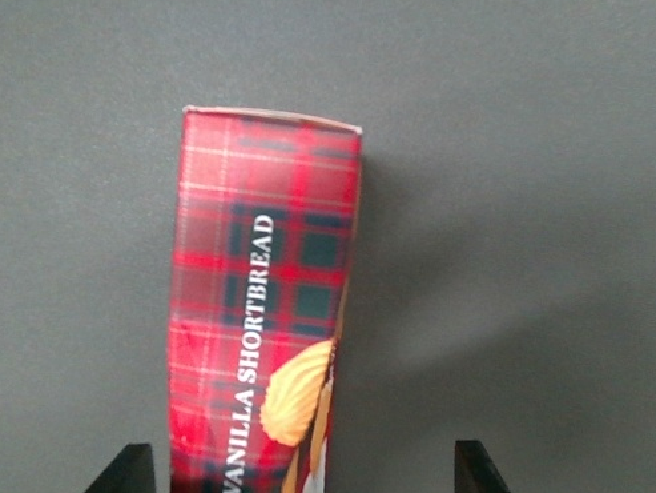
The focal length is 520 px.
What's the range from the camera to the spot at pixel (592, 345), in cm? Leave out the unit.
22.1

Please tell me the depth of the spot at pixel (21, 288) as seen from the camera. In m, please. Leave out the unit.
0.227

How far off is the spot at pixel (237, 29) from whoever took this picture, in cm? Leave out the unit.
21.4

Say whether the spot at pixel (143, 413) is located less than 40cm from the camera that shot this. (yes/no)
Yes

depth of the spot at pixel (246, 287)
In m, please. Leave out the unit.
0.116

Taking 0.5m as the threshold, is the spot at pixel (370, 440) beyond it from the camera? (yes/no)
No

